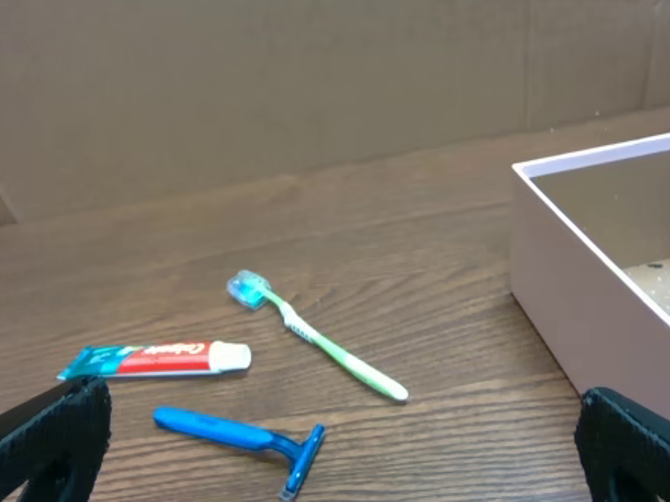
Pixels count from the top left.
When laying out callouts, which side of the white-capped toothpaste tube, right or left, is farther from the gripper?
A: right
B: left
B

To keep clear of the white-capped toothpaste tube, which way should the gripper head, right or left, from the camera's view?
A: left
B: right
B

